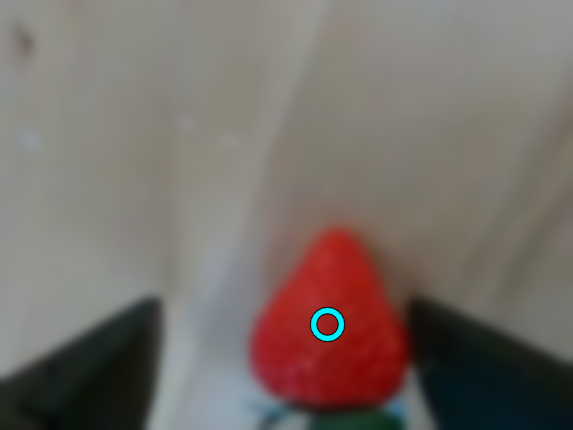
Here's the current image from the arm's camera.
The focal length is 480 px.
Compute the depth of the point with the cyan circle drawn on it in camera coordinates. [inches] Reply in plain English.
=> The depth is 3.4 inches.
